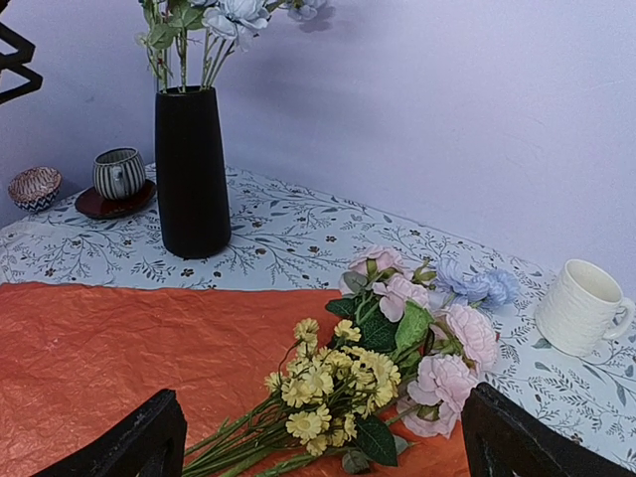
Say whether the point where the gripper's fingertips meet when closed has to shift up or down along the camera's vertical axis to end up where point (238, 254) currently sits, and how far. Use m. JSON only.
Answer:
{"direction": "up", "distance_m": 0.028}

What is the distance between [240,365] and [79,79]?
665 millimetres

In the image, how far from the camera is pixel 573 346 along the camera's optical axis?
1.012 ft

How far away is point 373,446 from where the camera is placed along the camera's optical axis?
21.5 cm

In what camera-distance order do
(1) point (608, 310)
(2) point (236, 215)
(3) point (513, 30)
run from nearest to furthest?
(1) point (608, 310), (3) point (513, 30), (2) point (236, 215)

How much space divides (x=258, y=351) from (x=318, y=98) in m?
0.443

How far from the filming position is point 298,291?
0.393m

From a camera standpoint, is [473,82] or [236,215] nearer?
[473,82]

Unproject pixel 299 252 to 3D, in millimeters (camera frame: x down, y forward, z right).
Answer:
(22, 464, -27)

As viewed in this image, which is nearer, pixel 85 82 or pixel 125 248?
pixel 125 248

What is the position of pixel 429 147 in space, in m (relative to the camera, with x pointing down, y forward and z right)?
(-0.143, 0.512, 0.178)

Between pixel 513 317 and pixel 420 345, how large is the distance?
6.83 inches

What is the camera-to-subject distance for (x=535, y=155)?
430 mm

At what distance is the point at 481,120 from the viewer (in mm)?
452

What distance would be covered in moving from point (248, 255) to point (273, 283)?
0.068 meters

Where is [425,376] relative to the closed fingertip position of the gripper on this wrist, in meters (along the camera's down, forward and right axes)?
(0.060, 0.154, 0.084)

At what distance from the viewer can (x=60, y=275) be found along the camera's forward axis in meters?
0.359

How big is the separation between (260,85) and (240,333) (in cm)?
48.6

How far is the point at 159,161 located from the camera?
14.48 inches

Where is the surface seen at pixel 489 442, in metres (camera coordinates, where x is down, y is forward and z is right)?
(0.060, 0.078, 0.050)

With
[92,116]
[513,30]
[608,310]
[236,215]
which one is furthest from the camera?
[92,116]

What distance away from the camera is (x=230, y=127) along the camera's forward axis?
0.692m

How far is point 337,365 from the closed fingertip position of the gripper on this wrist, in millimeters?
143

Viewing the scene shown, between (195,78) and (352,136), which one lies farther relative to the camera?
(195,78)

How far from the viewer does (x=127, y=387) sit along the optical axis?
248mm

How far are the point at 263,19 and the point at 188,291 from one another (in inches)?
12.63

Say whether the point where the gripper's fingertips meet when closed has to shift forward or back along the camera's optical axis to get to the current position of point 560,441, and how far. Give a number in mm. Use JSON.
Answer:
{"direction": "back", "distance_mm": 40}
